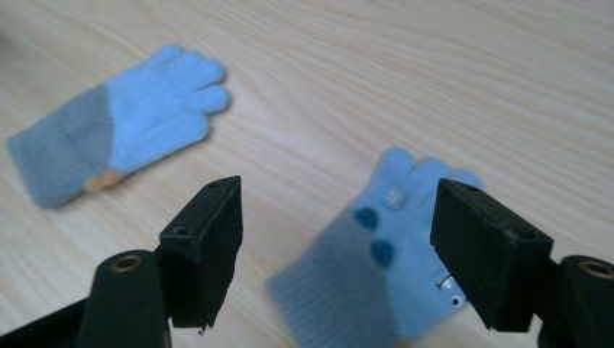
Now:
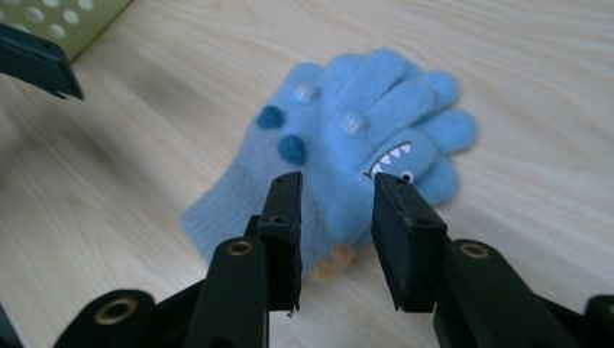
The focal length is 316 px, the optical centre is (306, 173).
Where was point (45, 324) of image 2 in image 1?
out of view
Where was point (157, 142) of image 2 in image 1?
out of view
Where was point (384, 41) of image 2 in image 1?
[188, 39]
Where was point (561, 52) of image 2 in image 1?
[293, 61]
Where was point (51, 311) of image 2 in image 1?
out of view
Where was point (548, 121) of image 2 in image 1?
[275, 101]
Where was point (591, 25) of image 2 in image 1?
[313, 48]
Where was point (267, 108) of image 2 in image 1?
moved
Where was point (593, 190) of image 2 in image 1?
[288, 143]
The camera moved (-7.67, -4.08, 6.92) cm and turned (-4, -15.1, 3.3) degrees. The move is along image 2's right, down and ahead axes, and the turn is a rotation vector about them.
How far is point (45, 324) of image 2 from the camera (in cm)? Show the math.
Same point in image 1: out of view, so can't triangulate
Estimated depth: about 17.8 cm
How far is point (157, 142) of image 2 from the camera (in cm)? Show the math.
Same point in image 1: out of view, so can't triangulate
Estimated depth: about 20.2 cm
